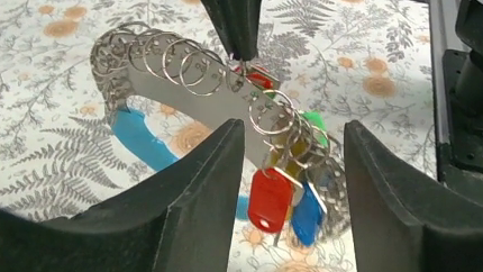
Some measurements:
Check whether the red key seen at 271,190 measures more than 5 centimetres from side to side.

No.

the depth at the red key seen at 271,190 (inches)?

Around 8.9 inches.

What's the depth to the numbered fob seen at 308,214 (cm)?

Around 23.5 centimetres.

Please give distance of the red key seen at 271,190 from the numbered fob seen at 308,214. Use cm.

Around 2.6 centimetres.

